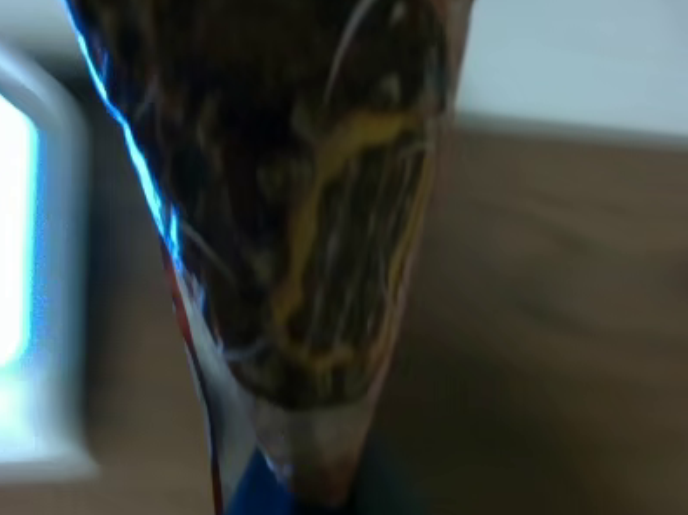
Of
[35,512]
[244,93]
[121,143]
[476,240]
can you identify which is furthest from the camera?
[476,240]

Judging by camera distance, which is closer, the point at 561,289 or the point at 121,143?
the point at 121,143

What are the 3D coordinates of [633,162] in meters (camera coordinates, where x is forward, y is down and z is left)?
(0.295, -0.048, -0.146)

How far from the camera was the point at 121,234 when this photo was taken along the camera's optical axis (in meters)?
0.23

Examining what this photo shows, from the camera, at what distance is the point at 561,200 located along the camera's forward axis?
278 mm

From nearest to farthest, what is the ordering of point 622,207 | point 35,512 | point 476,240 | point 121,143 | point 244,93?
point 244,93
point 35,512
point 121,143
point 476,240
point 622,207

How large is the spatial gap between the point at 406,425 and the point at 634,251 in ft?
0.47

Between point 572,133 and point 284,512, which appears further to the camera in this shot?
point 572,133

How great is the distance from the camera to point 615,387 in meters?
0.25

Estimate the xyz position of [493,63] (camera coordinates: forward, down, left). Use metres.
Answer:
(0.248, -0.084, -0.064)

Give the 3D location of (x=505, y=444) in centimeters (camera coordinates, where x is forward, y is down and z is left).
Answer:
(22.9, 7.4, -6.4)

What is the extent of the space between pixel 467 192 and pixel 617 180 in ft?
0.27

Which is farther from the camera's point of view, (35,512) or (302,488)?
(35,512)

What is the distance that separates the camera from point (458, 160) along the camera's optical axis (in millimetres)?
274

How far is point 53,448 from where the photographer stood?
0.631 ft

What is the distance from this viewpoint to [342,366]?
6.6 cm

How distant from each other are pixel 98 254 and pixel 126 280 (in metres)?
0.02

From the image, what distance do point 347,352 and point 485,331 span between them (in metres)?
0.19

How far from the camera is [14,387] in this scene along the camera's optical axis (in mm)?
136

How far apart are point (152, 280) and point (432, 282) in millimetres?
118

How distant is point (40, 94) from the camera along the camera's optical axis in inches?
5.93

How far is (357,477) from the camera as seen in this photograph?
0.07 m
